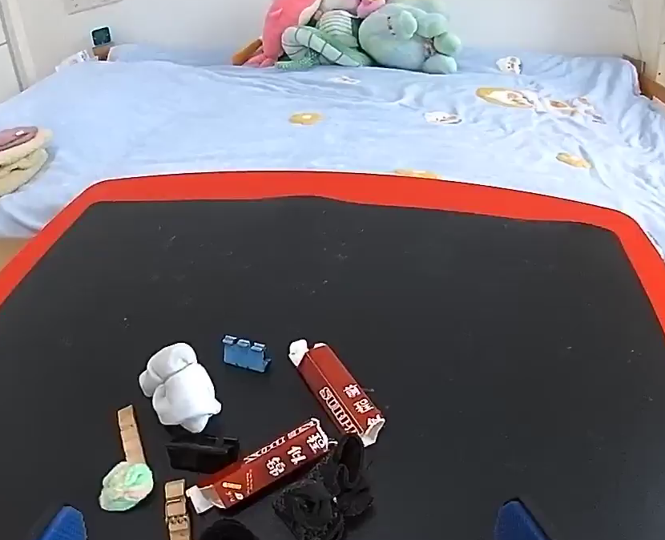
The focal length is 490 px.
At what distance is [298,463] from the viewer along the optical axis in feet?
0.883

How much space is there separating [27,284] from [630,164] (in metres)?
1.038

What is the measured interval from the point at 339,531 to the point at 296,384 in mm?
118

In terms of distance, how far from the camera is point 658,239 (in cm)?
59.4

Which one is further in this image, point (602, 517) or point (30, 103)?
point (30, 103)

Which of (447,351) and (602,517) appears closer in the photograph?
(602,517)

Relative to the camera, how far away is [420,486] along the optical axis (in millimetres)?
265

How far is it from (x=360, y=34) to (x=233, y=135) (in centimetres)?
64.0

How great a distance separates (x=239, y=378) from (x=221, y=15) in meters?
1.584

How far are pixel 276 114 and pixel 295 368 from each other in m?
0.785

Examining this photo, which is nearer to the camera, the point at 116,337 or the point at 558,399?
the point at 558,399

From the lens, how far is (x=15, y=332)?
0.391m

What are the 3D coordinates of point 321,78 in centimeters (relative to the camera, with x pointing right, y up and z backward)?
(-2.0, 51.2, -124.9)

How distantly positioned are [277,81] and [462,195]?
0.860 m

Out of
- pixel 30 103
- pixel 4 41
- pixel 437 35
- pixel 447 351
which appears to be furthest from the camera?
pixel 4 41

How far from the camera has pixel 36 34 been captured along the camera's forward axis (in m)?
1.613

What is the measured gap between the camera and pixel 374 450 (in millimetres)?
287

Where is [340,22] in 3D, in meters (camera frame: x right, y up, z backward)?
(0.039, 0.733, -1.322)

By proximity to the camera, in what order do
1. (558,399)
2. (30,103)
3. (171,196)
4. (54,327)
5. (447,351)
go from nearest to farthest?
(558,399) → (447,351) → (54,327) → (171,196) → (30,103)

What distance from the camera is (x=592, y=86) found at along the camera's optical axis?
1.270 m

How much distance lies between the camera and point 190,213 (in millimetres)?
542

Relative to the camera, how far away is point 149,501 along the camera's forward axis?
0.256 metres

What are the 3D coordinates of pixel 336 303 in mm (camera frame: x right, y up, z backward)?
(3, -27, -403)
